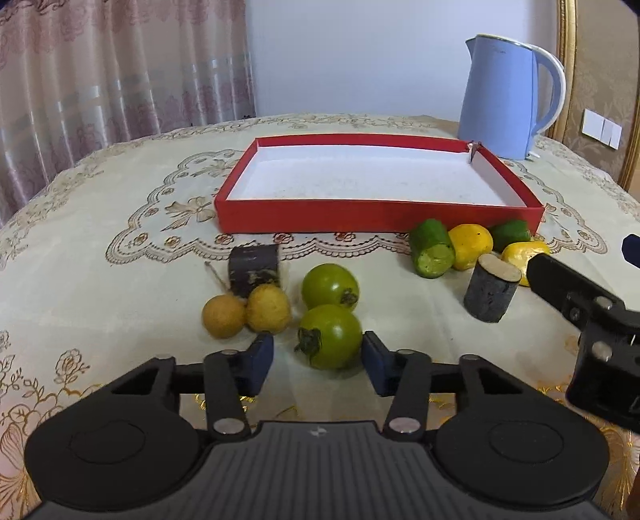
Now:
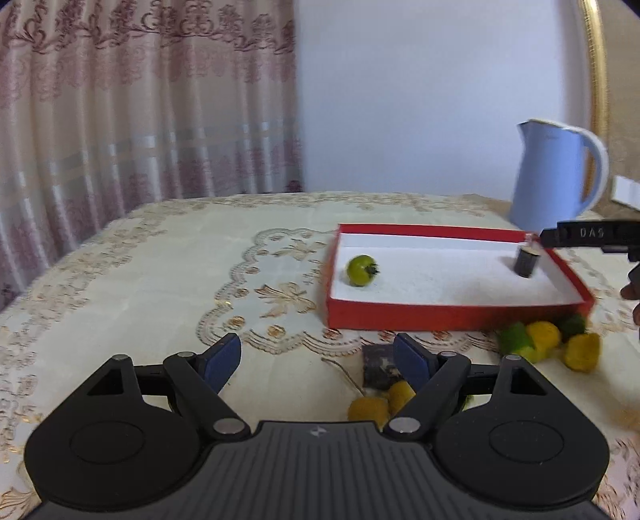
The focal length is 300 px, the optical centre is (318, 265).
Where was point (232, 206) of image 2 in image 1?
[168, 139]
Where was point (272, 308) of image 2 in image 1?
[174, 221]
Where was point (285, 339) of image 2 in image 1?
[178, 247]
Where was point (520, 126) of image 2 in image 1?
[468, 43]
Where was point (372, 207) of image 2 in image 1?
[306, 126]
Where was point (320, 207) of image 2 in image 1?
[251, 129]
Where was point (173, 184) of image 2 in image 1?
[121, 130]
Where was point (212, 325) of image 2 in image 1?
[119, 244]
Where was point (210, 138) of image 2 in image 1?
[155, 80]
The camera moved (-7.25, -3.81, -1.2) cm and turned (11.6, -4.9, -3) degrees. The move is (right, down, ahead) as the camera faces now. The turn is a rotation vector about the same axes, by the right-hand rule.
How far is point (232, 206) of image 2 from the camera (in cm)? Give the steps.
In image 1: (168, 139)
Lens distortion: too large to triangulate
Depth by eye: about 61.5 cm
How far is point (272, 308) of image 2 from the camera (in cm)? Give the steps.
In image 1: (174, 221)
Lens distortion: too large to triangulate
Depth by eye: about 30.9 cm
